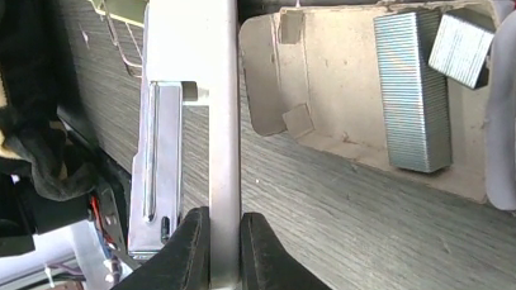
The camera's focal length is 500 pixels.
to reach the torn-open cardboard tray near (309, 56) do the jaws go right? True or false?

True.

